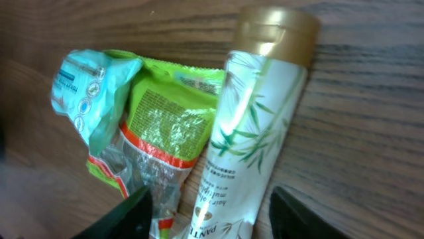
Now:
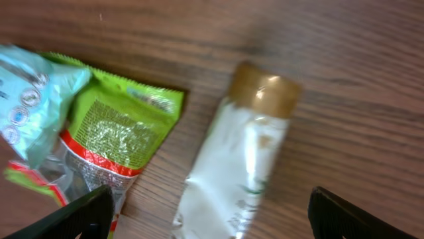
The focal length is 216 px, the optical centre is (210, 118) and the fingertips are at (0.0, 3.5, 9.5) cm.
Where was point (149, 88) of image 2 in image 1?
[194, 69]
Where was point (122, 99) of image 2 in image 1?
[172, 86]
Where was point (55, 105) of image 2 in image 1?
[110, 94]
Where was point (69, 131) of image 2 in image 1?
[127, 122]
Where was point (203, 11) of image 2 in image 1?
out of view
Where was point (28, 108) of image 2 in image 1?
[92, 99]
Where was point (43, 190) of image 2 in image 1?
[112, 183]
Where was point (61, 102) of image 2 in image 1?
[116, 92]
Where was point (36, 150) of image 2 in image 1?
[97, 137]
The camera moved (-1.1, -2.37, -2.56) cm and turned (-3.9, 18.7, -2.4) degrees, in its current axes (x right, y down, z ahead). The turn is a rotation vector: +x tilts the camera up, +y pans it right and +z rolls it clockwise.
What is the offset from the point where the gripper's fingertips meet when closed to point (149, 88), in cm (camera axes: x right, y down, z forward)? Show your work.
Same point in image 1: (194, 69)
Lens distortion: small
Without the rotation = (194, 69) rotated by (3.9, -18.7, 2.4) degrees = (120, 46)
Parallax in y = 46 - 88 = -42 px
Pixels from centre = 46 - 118 = -72 px
Depth = (focal length * move down - pixels from centre * move ahead) / parallax = (216 * (-2.37) - (-72) * (-2.56)) / (-42) = (-511.92 - 184.32) / (-42) = -696.24 / (-42) = 16.6 cm
Right of the camera = (x - centre x) * depth / focal length = (149 - 210) * 16.6 / 216 = -4.7 cm
Down from the camera = (y - centre y) * depth / focal length = (88 - 118) * 16.6 / 216 = -2.3 cm
From the fingertips = (right, down, depth) - fingertips = (-4.7, -2.3, 16.6) - (0.0, 3.5, 9.5) = (-4.7, -5.8, 7.1) cm
If I closed now, would that point be between the fingertips? no
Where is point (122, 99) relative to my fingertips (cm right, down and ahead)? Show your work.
Same point in image 1: (172, 86)
Lens distortion: small
Without the rotation = (172, 86) rotated by (3.9, -18.7, 2.4) degrees = (93, 62)
Parallax in y = 62 - 99 = -37 px
Pixels from centre = 62 - 118 = -56 px
Depth = (focal length * move down - pixels from centre * move ahead) / parallax = (216 * (-2.37) - (-56) * (-2.56)) / (-37) = (-511.92 - 143.36) / (-37) = -655.28 / (-37) = 17.7 cm
Right of the camera = (x - centre x) * depth / focal length = (122 - 210) * 17.7 / 216 = -7.2 cm
Down from the camera = (y - centre y) * depth / focal length = (99 - 118) * 17.7 / 216 = -1.6 cm
From the fingertips = (right, down, depth) - fingertips = (-7.2, -1.6, 17.7) - (0.0, 3.5, 9.5) = (-7.2, -5.1, 8.2) cm
If I closed now, would that point be between the fingertips? no
